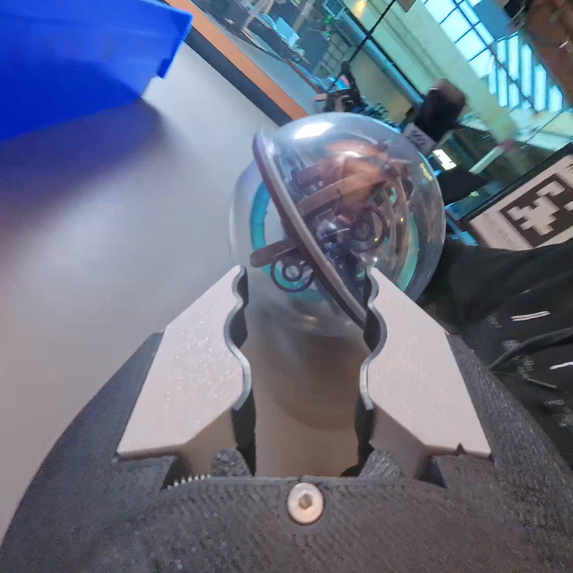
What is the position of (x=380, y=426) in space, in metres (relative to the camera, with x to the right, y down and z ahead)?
(0.022, 0.032, 0.067)

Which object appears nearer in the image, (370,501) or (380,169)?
(370,501)

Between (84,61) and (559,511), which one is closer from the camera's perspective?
(559,511)

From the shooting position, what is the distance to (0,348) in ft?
0.426

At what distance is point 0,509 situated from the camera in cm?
10.1

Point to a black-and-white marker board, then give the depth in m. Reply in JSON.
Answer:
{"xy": [546, 209], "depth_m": 0.728}

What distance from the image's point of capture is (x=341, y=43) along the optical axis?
192.02 inches

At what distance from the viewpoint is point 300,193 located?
5.95 inches

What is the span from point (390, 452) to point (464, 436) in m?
0.016

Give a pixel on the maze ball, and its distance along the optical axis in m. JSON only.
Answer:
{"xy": [337, 217], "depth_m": 0.151}

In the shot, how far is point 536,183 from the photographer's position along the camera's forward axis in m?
0.762

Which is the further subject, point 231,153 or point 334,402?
point 231,153

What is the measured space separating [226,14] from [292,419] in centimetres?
101.2

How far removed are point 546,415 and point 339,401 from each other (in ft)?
0.590

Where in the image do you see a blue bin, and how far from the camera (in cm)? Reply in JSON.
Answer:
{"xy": [45, 34], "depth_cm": 17.2}

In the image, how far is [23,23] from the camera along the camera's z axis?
155mm

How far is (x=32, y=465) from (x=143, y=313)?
84mm

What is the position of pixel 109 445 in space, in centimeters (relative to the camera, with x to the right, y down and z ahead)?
(-3.6, 3.3, 6.4)

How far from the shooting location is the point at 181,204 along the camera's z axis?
277mm

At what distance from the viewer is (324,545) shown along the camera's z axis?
0.044 meters
